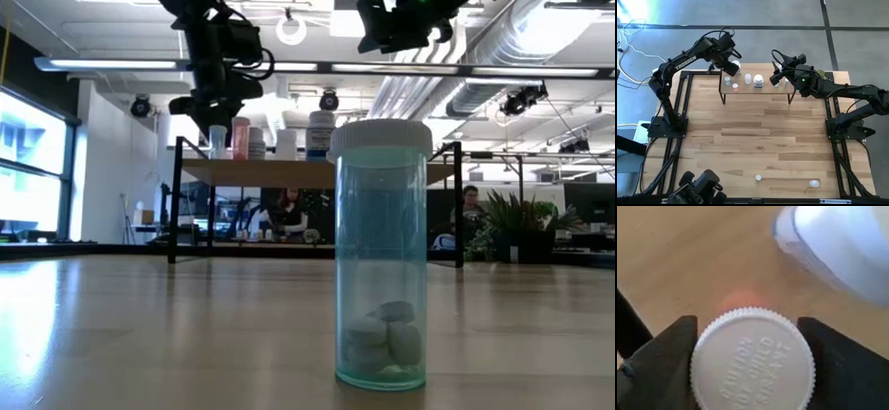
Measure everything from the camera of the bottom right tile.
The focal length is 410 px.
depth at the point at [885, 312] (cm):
16.2
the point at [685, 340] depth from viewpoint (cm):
8.9
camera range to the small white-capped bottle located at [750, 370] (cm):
9.2
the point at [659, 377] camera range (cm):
7.1
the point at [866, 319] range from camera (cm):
16.2
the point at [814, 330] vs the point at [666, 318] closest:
point at [814, 330]
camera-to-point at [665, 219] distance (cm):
14.9
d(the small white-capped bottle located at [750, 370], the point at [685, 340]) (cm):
1.6
